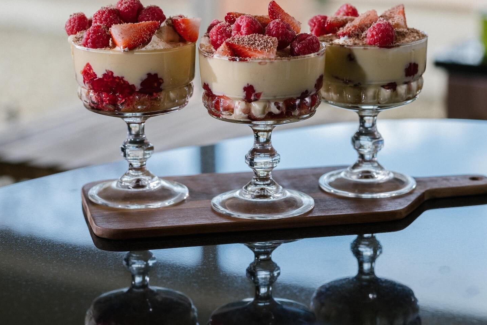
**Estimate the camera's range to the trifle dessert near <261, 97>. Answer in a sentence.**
Looking through the camera, the trifle dessert near <261, 97> is about 85.6 cm away.

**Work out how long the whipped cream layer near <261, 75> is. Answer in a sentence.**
The longest measurement of the whipped cream layer near <261, 75> is around 8.8 cm.

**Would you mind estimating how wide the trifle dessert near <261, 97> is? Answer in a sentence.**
Edge to edge, the trifle dessert near <261, 97> spans 8.5 cm.

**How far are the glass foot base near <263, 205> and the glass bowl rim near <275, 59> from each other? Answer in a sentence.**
The glass foot base near <263, 205> and the glass bowl rim near <275, 59> are 12.3 cm apart.

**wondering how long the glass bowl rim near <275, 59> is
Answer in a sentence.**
Lengthwise, the glass bowl rim near <275, 59> comes in at around 9.1 cm.

